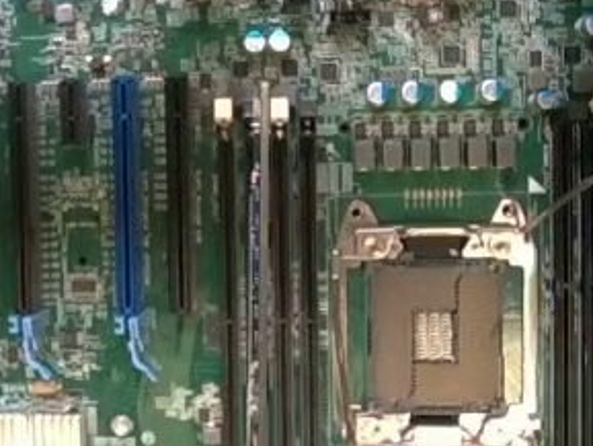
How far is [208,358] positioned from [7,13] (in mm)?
157

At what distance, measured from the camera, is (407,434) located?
316 mm

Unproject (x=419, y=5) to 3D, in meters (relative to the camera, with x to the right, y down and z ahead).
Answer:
(0.046, -0.082, 0.309)

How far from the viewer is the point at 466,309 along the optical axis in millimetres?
318

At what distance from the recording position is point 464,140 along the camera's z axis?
31.3 centimetres

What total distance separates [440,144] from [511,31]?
0.051 meters

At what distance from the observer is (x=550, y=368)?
0.322 m

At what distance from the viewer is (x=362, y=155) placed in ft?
1.015

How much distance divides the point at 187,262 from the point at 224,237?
0.056ft

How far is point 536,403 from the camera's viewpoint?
0.322 m

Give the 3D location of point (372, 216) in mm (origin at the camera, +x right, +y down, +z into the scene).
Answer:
(28, -3, 315)

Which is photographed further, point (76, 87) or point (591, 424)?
point (591, 424)

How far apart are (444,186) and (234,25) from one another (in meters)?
0.101

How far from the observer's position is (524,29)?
0.313 metres

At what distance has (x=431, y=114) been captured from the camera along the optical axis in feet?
1.028

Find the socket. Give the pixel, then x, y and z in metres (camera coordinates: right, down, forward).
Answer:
(433, 331), at (0.051, 0.041, 0.318)

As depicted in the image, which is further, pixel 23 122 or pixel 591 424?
pixel 591 424
